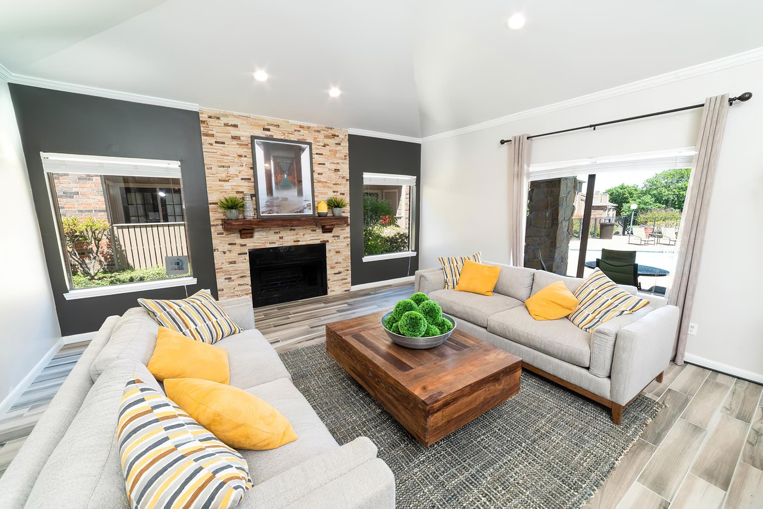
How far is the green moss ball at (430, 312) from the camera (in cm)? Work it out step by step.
Opposite edges: (422, 302), (437, 322)
True size ~ 19.1 cm
Size in pixels = sqrt((437 - 422)**2 + (322 - 302)**2) = 25 px
Focal length ~ 300 px
Distance = focal length * true size / size in pixels = 300 * 19.1 / 25 = 229.2 cm
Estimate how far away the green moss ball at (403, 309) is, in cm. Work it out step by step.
Opposite edges: (393, 314), (415, 303)
True size ~ 19.2 cm
Size in pixels = sqrt((415 - 393)**2 + (314 - 303)**2) = 25 px
Distance = focal length * true size / size in pixels = 300 * 19.2 / 25 = 230.4 cm
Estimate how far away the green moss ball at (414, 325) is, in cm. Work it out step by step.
Opposite edges: (397, 323), (427, 323)
True size ~ 21.5 cm
Size in pixels = 427 - 397 = 30 px
Distance = focal length * true size / size in pixels = 300 * 21.5 / 30 = 215.0 cm
